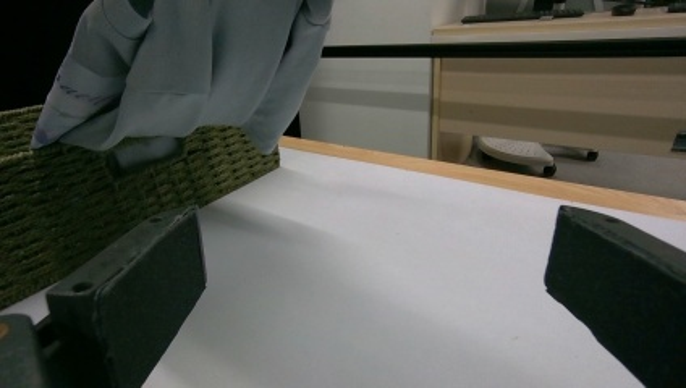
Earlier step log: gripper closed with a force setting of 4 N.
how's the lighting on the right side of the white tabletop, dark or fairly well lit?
fairly well lit
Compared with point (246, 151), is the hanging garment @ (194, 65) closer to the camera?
Yes
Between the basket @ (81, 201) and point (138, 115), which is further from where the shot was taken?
I'd go with the basket @ (81, 201).
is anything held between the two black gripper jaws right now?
No, the space between the jaws is empty.
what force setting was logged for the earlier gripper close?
4 N
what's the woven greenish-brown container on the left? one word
basket
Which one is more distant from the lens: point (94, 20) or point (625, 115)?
I think point (625, 115).
